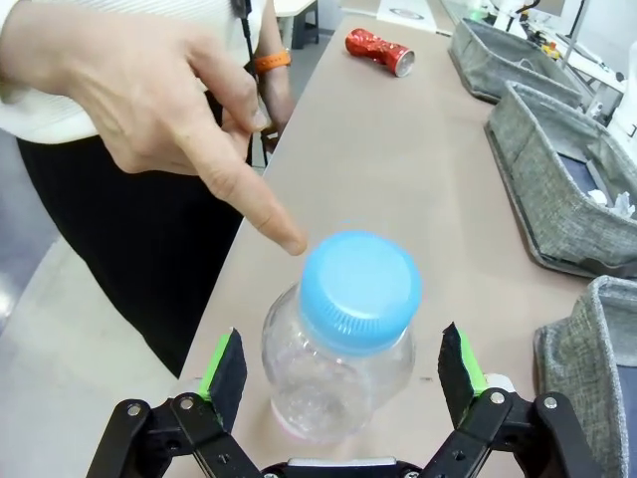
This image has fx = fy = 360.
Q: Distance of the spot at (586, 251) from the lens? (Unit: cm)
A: 29.0
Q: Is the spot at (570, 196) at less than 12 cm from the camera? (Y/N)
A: N.
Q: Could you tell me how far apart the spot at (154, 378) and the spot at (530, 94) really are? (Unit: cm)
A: 123.5
